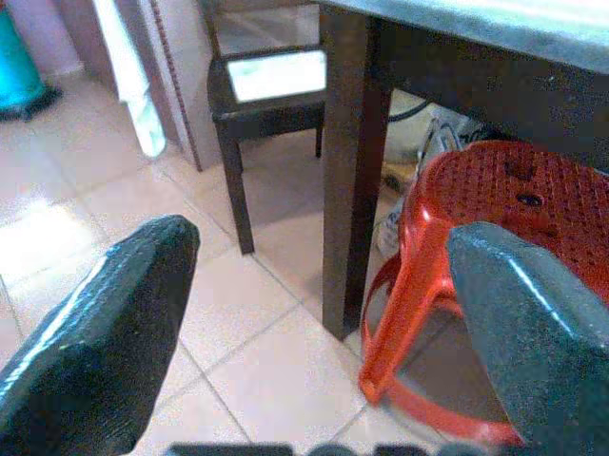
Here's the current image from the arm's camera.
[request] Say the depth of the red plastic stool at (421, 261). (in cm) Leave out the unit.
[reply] 51
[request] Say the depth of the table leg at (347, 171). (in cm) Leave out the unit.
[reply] 53
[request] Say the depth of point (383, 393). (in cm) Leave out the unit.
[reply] 71
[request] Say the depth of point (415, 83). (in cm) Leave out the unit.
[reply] 39
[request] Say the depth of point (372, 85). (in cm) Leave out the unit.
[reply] 44
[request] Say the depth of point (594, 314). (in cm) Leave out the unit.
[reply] 6
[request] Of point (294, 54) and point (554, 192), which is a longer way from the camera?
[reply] point (294, 54)
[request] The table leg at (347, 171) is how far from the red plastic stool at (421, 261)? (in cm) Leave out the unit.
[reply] 16
